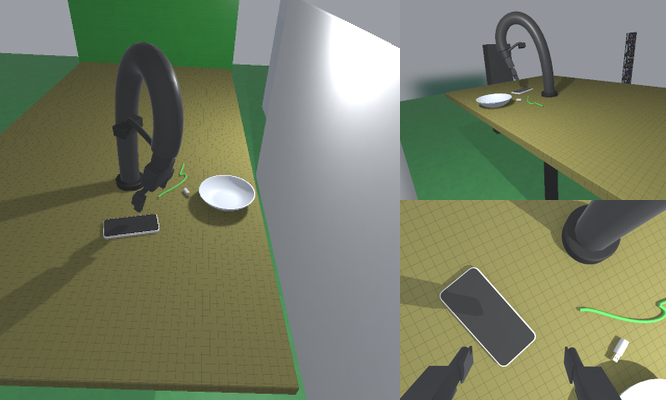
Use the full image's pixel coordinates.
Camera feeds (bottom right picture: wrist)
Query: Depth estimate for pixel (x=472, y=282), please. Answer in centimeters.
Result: 24.4 centimeters.
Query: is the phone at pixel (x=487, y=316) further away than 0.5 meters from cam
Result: No.
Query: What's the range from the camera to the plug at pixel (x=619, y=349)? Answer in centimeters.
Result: 25.6 centimeters.
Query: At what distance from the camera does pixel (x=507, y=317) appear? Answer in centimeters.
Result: 24.5 centimeters.
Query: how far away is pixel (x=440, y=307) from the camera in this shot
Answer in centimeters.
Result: 24.5 centimeters.
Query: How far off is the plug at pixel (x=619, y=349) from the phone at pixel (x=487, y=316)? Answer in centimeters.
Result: 20.6 centimeters.
